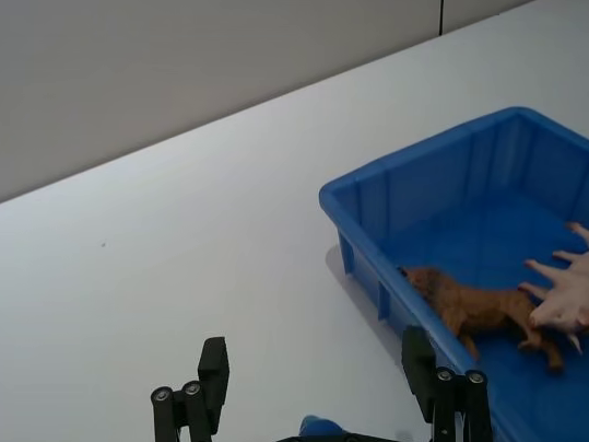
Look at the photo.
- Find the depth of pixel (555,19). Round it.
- 0.58 m
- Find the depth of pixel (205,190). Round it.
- 0.40 m
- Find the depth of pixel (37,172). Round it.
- 0.44 m
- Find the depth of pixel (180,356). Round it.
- 0.28 m
